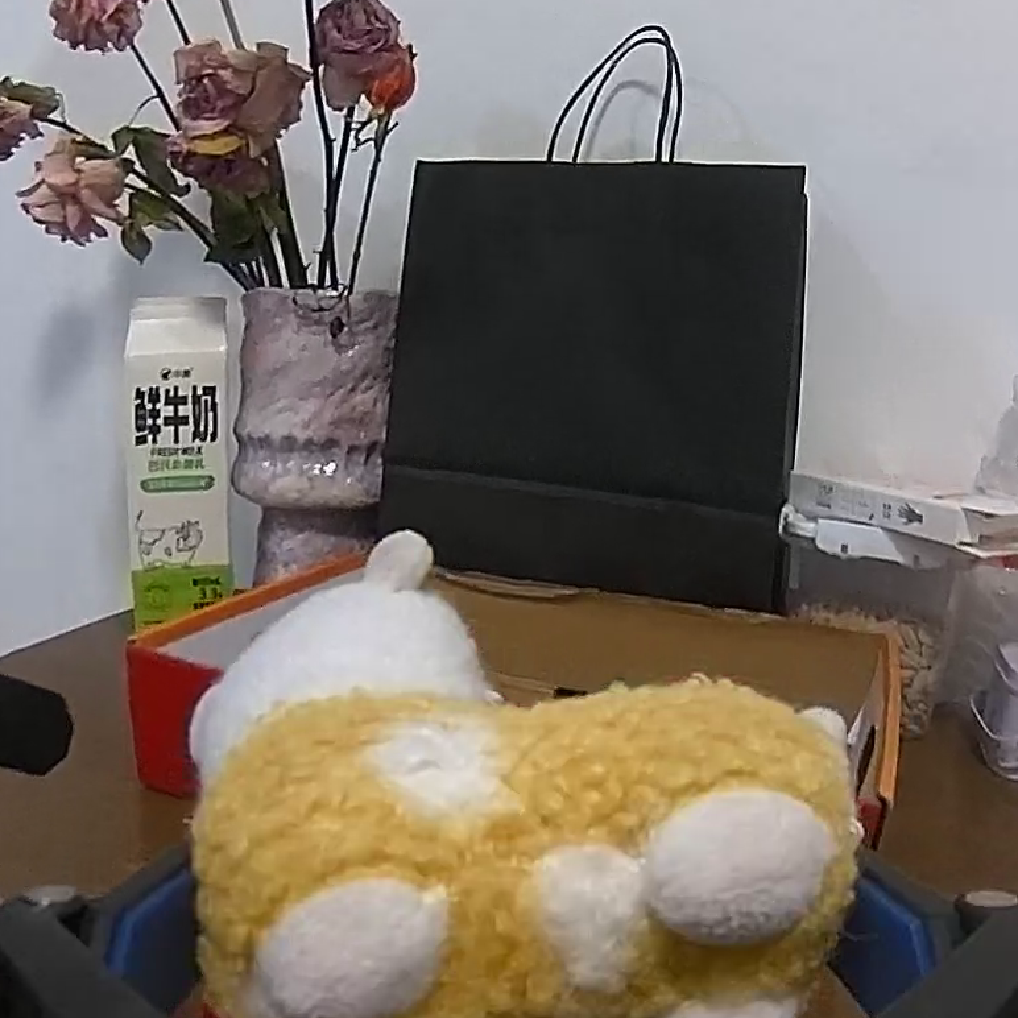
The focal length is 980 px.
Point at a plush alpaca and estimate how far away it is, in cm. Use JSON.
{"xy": [450, 890], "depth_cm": 10.7}
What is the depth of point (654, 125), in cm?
62.6
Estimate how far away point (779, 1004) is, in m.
0.113
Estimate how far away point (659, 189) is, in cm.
52.9
